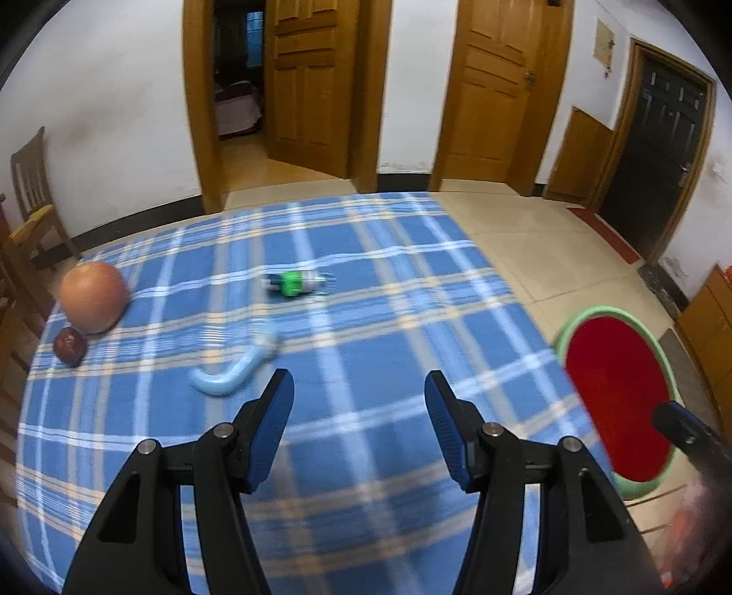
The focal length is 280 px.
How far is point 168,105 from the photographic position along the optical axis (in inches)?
33.10

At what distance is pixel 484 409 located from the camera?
0.566 ft

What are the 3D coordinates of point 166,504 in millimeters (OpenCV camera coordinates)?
(-55, 56, 48)

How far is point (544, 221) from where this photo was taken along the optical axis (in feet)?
5.34

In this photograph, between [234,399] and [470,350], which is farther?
[470,350]

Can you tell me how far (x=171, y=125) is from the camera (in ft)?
3.03

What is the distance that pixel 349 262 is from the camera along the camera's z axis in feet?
0.86

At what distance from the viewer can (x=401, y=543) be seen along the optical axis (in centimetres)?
11.4

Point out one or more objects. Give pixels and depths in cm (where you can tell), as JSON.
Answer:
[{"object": "green label", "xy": [296, 283], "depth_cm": 22.1}, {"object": "blue plaid tablecloth", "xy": [366, 330], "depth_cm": 21.5}, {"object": "large orange fruit", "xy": [94, 295]}, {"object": "small dark red fruit", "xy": [70, 346]}]

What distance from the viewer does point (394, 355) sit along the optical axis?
201mm

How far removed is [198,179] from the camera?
1197mm

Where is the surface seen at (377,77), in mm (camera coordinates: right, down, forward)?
(73, -1111, 1057)

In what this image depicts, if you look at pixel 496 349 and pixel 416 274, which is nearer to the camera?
pixel 496 349

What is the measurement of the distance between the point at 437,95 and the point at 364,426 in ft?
5.39

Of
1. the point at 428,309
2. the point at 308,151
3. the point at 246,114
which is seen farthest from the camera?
the point at 246,114

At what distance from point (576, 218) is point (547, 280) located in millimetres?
1250

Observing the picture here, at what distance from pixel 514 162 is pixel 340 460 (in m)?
2.43

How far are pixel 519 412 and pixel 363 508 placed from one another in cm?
12.6
